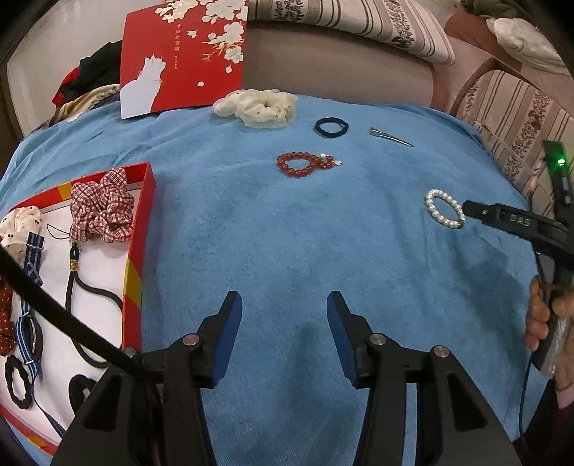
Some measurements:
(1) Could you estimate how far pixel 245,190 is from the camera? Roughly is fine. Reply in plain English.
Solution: I'd estimate 20 centimeters.
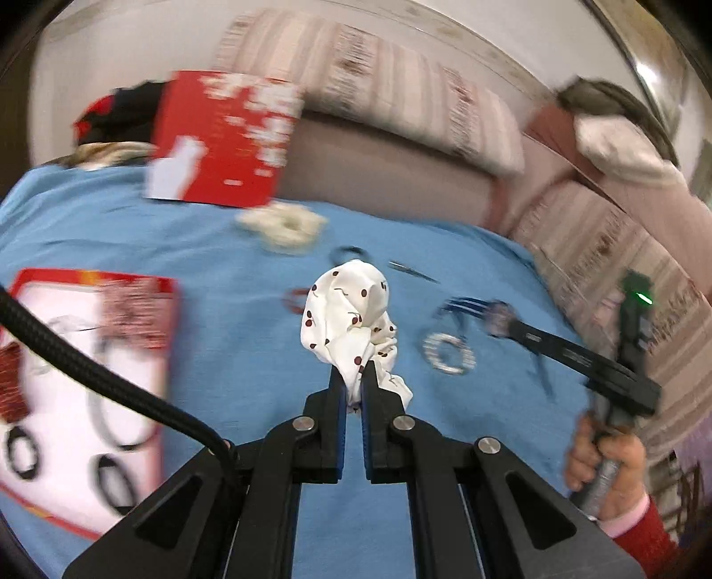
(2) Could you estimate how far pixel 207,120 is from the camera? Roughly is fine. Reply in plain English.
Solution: I'd estimate 33 centimeters.
